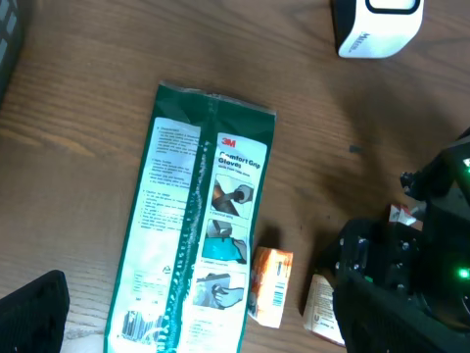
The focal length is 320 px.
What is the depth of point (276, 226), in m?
0.381
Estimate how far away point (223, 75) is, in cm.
40.3
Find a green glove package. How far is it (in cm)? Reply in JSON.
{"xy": [178, 308], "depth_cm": 31.1}
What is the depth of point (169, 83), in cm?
39.2
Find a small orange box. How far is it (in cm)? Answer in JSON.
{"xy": [271, 269], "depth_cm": 32.1}
